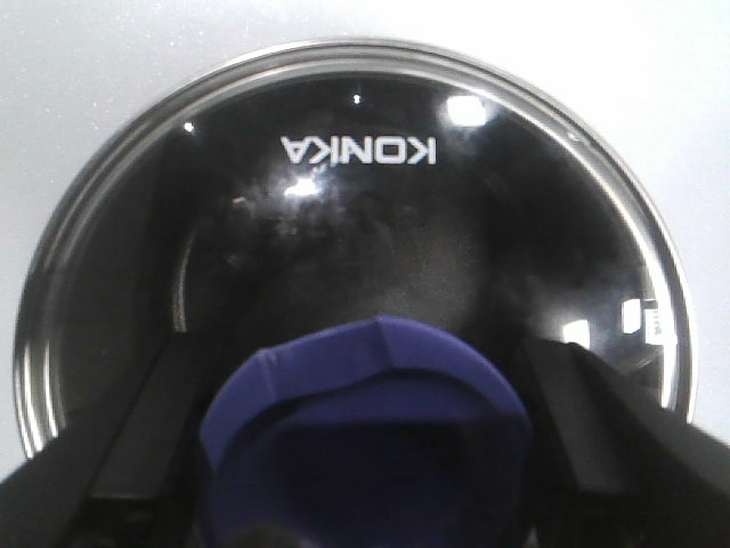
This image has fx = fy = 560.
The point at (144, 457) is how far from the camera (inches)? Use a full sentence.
In this image, the depth of the point at (144, 457) is roughly 3.0 inches.

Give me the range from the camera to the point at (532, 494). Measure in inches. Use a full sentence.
The camera sees the point at (532, 494) at a depth of 3.6 inches.

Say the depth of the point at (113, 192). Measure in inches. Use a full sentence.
The depth of the point at (113, 192) is 5.3 inches.

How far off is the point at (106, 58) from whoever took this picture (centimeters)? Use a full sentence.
In this image, the depth of the point at (106, 58) is roughly 22.0 centimeters.

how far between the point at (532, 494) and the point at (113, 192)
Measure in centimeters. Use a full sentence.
Measured in 3D, the distance from the point at (532, 494) to the point at (113, 192) is 11.1 centimeters.

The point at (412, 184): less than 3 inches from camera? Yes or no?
No

